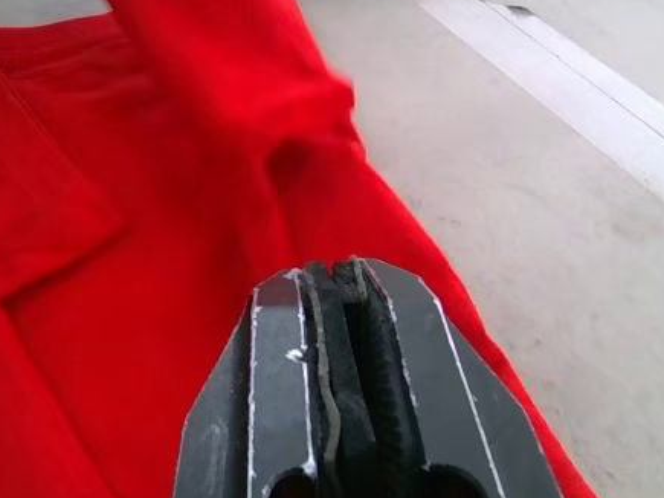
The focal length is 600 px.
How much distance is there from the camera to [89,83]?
217mm

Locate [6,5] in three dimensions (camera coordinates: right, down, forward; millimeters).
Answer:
(-147, -110, 251)

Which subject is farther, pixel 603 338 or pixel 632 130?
pixel 632 130

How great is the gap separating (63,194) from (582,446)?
16.5 centimetres

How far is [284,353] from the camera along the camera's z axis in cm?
6.9

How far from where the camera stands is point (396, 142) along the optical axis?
232 millimetres

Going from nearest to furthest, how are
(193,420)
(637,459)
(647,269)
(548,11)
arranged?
(193,420) < (637,459) < (647,269) < (548,11)

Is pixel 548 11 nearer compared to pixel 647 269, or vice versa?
pixel 647 269

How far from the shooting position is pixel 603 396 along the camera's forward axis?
0.176 meters

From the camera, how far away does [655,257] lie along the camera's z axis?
0.214 m

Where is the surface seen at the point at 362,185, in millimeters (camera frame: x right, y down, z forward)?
(9, -19, 183)

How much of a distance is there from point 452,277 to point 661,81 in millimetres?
183

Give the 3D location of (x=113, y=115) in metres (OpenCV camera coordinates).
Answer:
(-0.079, -0.048, 0.209)

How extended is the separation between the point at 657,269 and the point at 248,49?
155 mm

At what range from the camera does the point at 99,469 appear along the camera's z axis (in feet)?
0.444

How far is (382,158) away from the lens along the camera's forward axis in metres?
0.226

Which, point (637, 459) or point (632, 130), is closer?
point (637, 459)

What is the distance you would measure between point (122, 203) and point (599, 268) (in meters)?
0.158

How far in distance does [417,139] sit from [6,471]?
0.175 meters

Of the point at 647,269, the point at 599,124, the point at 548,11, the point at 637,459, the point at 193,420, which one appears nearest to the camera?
the point at 193,420

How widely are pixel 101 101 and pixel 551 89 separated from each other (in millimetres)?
193

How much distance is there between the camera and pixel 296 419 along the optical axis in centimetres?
6.2

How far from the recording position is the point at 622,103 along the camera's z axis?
27.2cm
